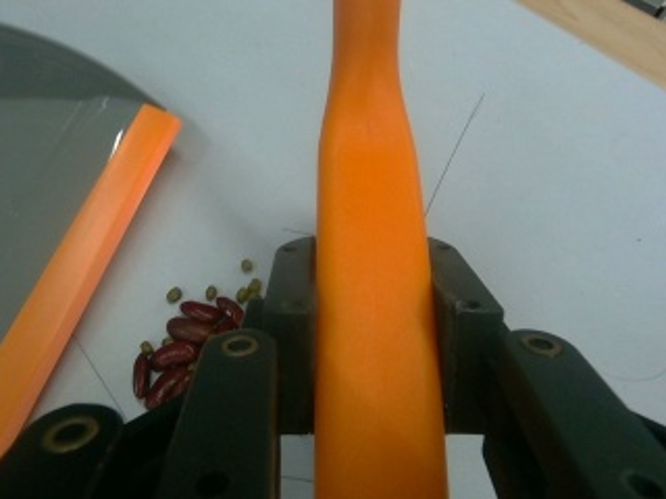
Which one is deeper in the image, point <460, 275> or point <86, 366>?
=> Point <86, 366>.
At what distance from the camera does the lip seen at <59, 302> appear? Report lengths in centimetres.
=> Roughly 15.4 cm.
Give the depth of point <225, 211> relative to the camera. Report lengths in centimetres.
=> Roughly 18.8 cm.
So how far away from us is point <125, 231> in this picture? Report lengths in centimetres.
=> Roughly 18.0 cm.
